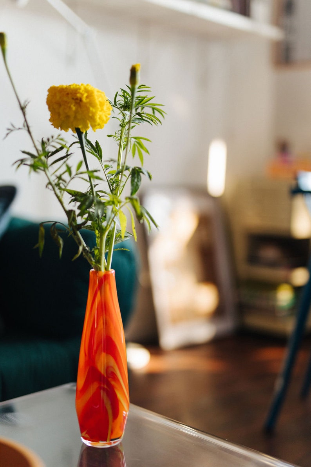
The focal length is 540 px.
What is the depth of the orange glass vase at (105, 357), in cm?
81.7
